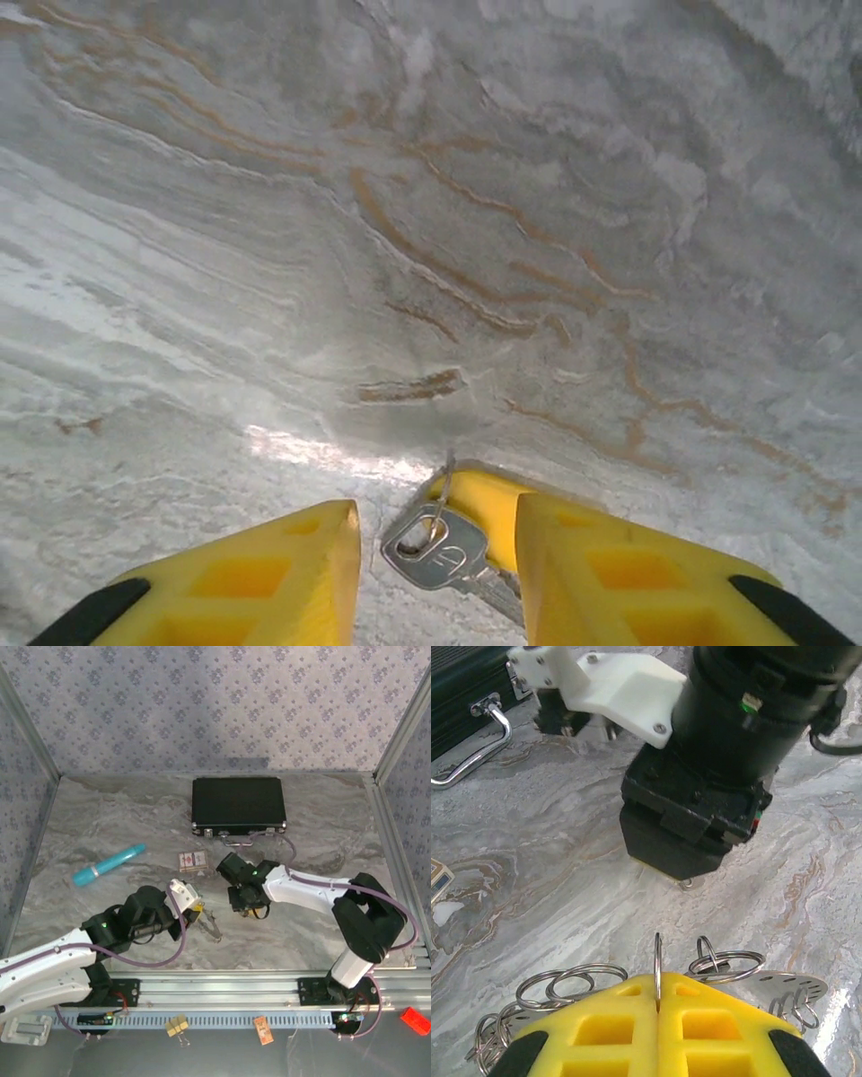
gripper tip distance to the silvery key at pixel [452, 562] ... 43 mm
